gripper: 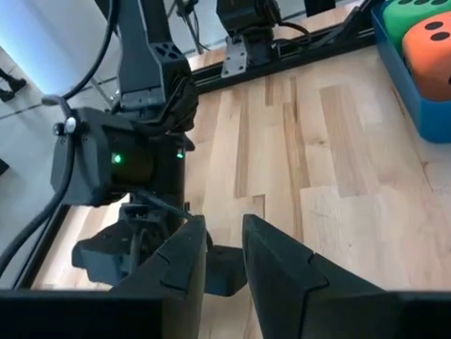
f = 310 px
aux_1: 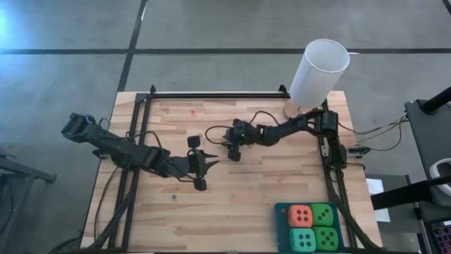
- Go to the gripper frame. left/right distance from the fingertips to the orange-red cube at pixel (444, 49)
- Right: 10.1 inches.
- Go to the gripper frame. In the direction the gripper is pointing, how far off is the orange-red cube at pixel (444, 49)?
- About 10.1 inches.
